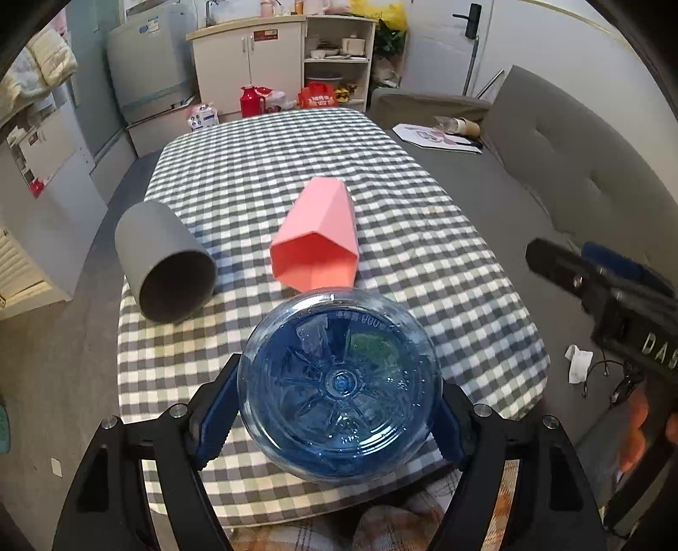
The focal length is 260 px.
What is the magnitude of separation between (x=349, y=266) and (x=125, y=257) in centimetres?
17.9

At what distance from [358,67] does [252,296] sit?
2.118 m

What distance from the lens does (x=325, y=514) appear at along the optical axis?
0.435 feet

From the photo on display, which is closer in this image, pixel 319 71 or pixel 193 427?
pixel 193 427

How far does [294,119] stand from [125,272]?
1.324ft

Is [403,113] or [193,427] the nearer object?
[193,427]

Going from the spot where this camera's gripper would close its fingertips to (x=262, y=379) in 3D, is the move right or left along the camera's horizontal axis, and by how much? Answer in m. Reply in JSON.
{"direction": "left", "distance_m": 0.023}

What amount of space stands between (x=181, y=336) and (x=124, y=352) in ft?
0.212

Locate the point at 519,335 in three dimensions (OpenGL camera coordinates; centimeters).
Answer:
(18.2, -4.4, -19.9)

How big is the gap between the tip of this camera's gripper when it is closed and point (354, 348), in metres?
0.044

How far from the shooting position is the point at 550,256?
9.3 cm

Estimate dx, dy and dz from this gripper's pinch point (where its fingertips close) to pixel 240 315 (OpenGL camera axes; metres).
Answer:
(-0.073, 0.014, -0.073)

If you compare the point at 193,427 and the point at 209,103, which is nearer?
the point at 193,427

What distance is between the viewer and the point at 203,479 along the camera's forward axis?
0.438ft

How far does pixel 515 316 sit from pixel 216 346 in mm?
273

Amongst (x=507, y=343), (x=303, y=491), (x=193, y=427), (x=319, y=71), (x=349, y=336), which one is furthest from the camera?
(x=319, y=71)

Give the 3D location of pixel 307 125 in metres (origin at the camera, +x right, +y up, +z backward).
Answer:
(-0.039, 0.289, -0.393)

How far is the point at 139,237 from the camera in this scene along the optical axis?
0.160 meters

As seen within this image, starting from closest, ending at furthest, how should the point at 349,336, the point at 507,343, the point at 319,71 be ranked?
the point at 349,336 < the point at 507,343 < the point at 319,71

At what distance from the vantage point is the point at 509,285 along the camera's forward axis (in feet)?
0.747

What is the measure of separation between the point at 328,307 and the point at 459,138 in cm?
112.5

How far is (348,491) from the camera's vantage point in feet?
0.451

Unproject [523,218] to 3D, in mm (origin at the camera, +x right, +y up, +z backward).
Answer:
(603, 223, -625)

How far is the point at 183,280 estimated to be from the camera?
208mm

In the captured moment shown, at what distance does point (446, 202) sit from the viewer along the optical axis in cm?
29.2

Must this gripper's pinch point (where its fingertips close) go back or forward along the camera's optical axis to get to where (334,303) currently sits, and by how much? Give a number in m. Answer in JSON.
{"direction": "back", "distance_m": 0.037}

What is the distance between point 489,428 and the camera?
0.061m
